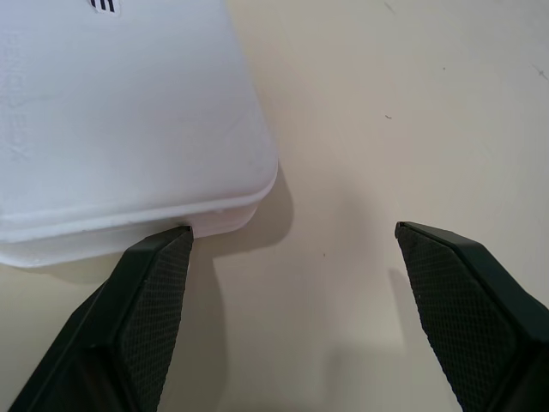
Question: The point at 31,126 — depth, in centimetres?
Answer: It's 8.5 cm away.

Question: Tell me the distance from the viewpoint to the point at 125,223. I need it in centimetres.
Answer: It's 8.4 cm away.

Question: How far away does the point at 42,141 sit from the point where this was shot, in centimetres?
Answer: 8.4 cm.

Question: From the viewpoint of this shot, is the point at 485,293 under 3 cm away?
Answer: no

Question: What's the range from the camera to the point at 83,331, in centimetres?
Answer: It's roughly 5.7 cm from the lens.

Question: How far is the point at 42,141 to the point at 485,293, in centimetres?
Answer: ~10.6 cm

